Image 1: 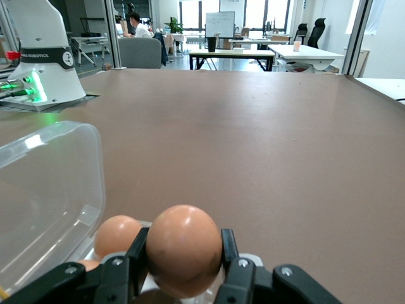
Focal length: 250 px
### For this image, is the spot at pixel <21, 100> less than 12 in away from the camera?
No

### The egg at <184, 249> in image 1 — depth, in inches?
About 4.8 in

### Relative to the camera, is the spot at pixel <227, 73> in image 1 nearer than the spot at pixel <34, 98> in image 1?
No

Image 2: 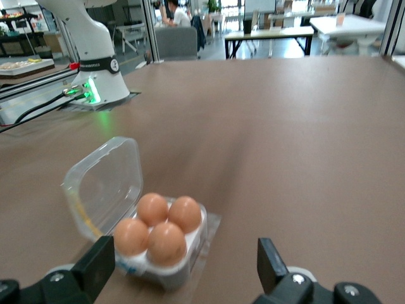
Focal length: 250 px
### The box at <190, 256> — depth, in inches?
About 10.3 in

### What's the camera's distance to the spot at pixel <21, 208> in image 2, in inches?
About 15.6 in

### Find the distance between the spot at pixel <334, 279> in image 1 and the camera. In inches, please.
About 8.4 in

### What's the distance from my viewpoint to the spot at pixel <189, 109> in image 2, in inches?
About 28.3 in

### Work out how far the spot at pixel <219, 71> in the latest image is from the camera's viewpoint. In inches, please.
About 43.4 in

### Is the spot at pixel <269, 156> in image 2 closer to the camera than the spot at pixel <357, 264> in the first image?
No

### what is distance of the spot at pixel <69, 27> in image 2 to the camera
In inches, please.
About 27.2 in

